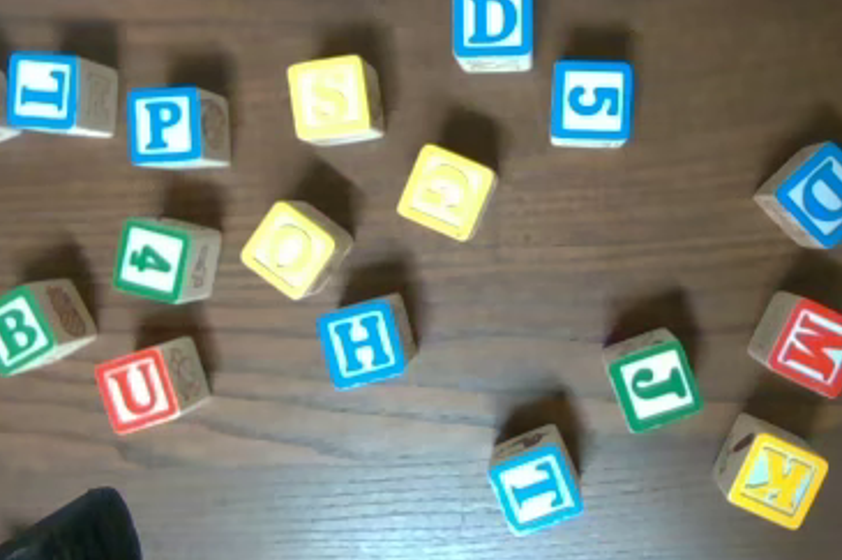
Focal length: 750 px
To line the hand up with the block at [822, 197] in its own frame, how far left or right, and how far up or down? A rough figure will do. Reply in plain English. It's 124 mm to the right and 26 mm down in the gripper's frame.
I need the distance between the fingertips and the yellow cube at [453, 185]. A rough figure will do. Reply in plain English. Around 208 mm, I'd say.
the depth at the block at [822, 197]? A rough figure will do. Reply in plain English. The depth is 282 mm.
